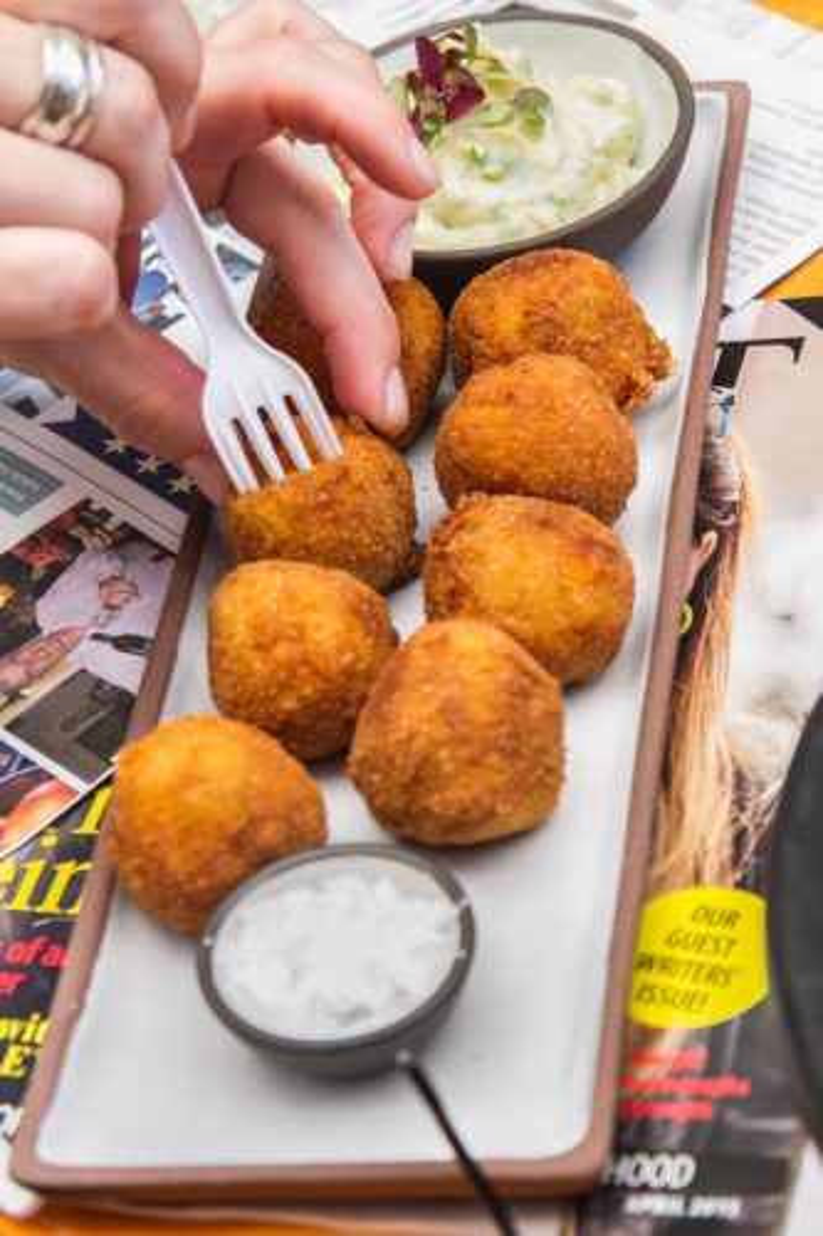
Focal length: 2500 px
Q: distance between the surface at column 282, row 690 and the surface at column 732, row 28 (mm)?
297
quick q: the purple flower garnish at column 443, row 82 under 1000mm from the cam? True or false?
True
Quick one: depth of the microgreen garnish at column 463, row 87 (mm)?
614
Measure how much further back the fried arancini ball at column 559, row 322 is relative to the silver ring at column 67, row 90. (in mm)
76
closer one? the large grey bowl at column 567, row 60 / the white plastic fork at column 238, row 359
white plastic fork
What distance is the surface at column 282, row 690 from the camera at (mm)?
487
